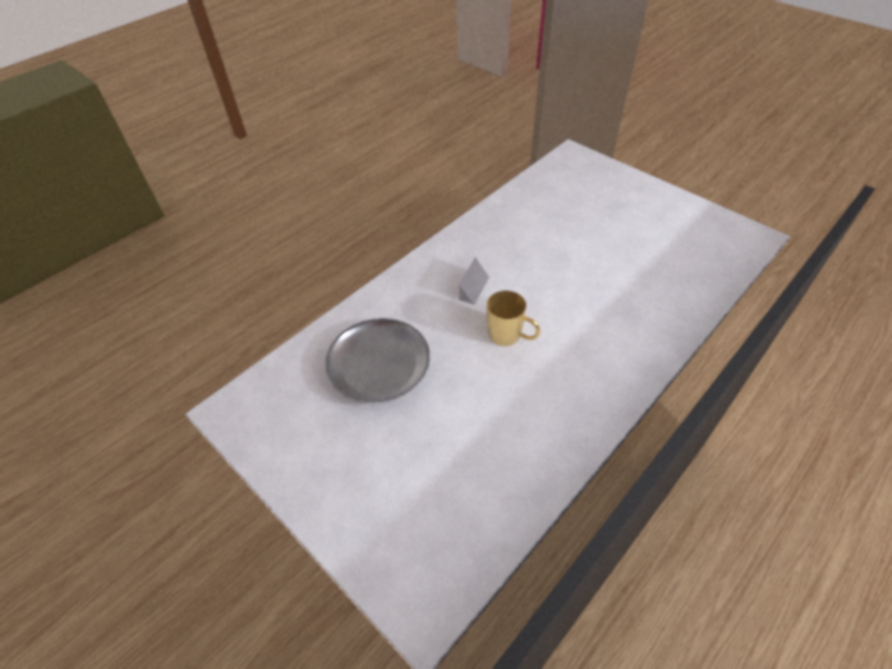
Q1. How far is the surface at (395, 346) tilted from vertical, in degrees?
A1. 90°.

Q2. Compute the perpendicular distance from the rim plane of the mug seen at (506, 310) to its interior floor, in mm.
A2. 88 mm.

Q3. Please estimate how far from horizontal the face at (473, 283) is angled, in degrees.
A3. 55°.

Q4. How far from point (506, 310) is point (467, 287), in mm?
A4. 104 mm.

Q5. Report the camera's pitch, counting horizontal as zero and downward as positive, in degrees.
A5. 51°.

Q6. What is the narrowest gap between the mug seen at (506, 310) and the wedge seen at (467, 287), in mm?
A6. 68 mm.

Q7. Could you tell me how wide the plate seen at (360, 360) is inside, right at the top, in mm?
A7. 201 mm.

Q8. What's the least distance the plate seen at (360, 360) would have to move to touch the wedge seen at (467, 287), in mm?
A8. 131 mm.

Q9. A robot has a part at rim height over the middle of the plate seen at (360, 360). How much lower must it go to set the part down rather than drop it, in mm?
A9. 21 mm.

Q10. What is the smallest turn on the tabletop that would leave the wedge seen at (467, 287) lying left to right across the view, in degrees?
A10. 66°.

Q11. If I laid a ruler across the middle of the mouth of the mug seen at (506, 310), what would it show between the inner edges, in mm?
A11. 74 mm.

